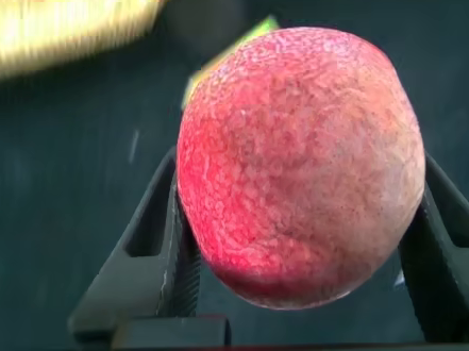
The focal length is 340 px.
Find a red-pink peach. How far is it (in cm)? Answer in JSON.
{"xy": [301, 170], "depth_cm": 6.4}
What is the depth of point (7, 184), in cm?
19.7
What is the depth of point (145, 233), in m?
0.08
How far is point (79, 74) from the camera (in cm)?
19.6
